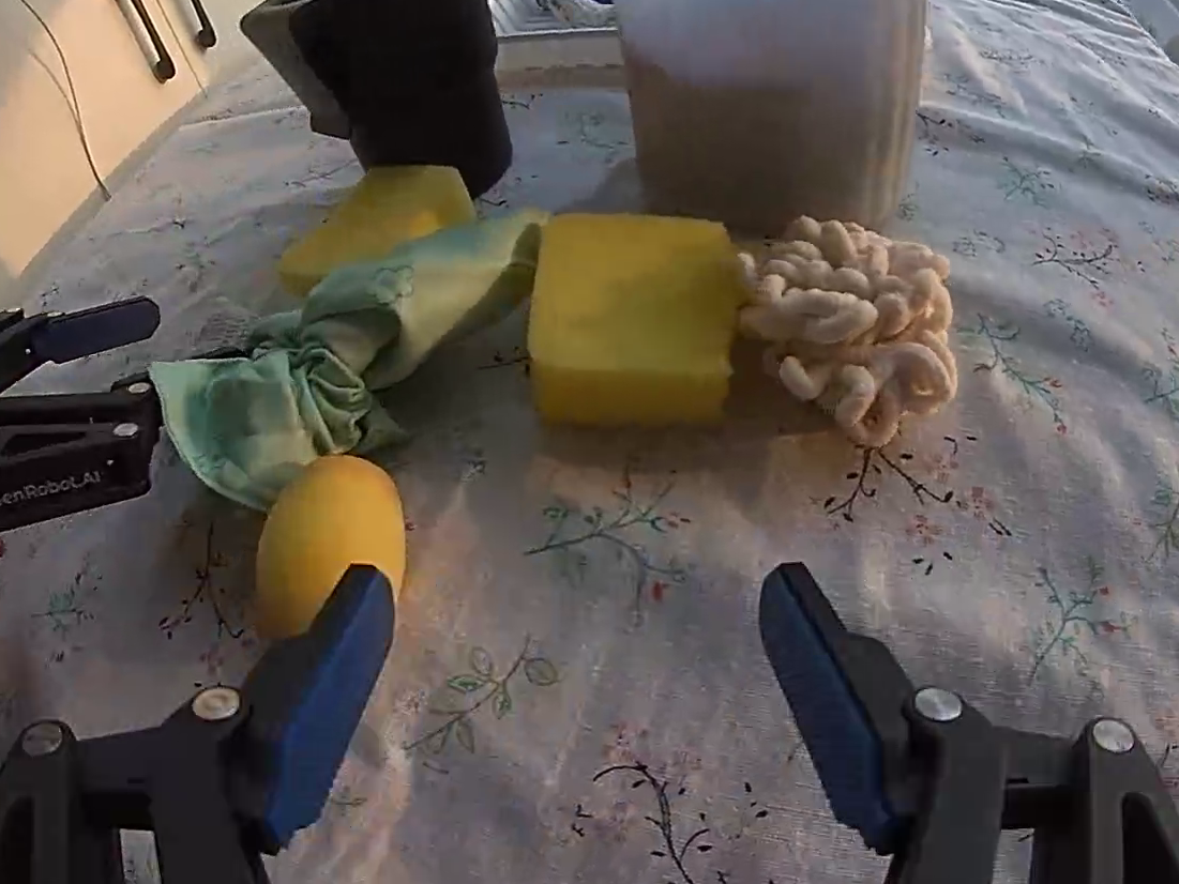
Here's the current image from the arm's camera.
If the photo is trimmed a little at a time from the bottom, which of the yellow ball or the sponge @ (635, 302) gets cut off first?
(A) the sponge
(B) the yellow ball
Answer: B
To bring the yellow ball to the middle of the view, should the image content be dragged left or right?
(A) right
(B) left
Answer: A
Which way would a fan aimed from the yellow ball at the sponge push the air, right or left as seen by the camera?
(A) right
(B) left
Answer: A
